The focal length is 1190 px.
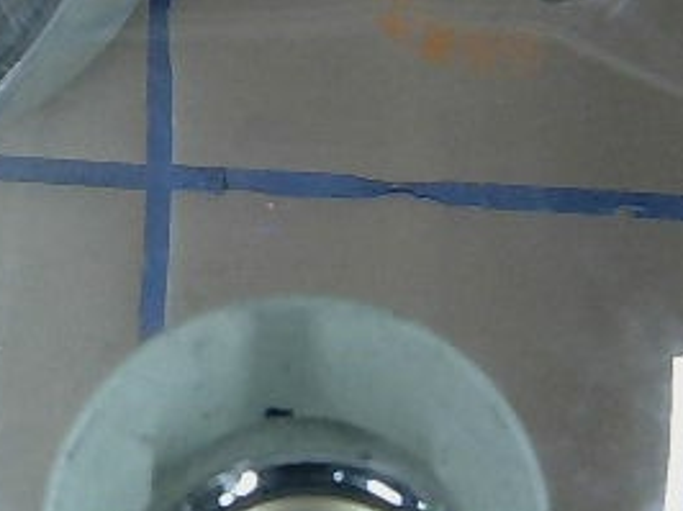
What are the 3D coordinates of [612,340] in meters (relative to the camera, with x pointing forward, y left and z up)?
(0.472, -0.102, -0.032)

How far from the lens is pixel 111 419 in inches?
6.36

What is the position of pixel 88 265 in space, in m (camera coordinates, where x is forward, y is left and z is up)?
(0.461, 0.099, -0.004)

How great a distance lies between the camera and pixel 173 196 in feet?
1.492

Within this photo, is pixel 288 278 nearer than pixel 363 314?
No

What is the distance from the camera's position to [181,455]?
15.7cm

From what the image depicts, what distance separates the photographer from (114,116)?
0.447m

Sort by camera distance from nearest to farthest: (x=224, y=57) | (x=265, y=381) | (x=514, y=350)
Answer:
1. (x=265, y=381)
2. (x=224, y=57)
3. (x=514, y=350)

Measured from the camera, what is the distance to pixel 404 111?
1.471 ft

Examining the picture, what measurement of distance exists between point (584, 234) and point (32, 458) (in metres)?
0.234

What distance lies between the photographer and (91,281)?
0.463m

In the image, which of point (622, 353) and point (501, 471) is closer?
point (501, 471)

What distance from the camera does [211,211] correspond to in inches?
17.97

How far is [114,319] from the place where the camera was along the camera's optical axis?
0.467 meters

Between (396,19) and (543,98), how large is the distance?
0.202ft

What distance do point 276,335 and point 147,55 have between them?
0.982 feet

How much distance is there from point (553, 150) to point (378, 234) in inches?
2.83

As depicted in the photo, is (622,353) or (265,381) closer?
(265,381)

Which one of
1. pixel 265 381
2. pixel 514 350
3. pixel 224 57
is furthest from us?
pixel 514 350

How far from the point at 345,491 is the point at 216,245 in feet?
1.062

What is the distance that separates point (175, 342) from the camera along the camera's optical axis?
16.2 centimetres

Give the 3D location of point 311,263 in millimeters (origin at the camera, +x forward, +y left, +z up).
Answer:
(462, 12, -3)

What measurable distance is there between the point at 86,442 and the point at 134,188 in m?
0.299
